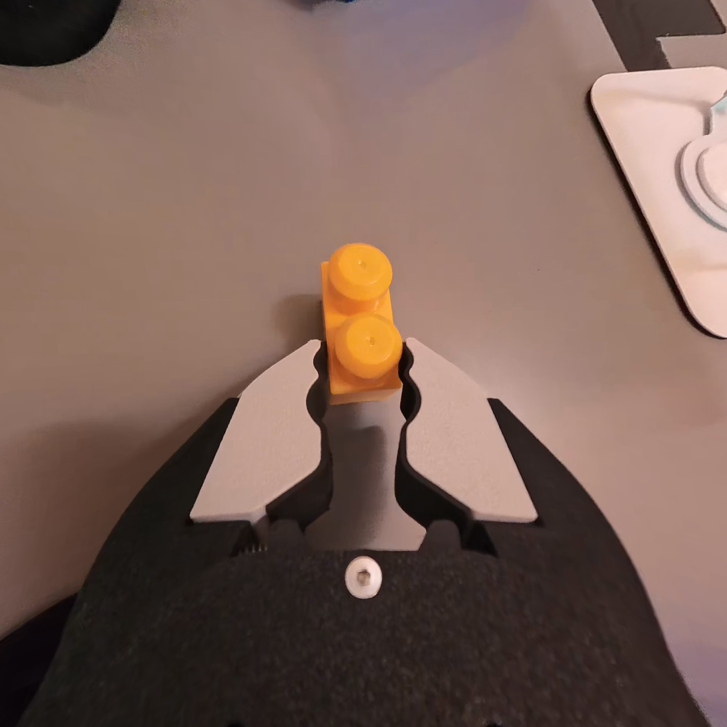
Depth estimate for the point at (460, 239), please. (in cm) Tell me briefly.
The point at (460, 239) is at a depth of 20.1 cm.
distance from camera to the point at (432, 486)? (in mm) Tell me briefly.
From the lens, the point at (432, 486) is about 68 mm away.
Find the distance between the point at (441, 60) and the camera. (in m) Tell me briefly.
The point at (441, 60) has a depth from the camera of 0.230 m.
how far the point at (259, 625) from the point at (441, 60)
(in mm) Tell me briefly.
Going straight from the point at (259, 625) to the point at (441, 60) covers 334 mm.
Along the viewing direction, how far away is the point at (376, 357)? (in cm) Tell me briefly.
In camera coordinates, the point at (376, 357) has a depth of 11.3 cm.
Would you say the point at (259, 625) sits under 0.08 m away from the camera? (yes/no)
Yes
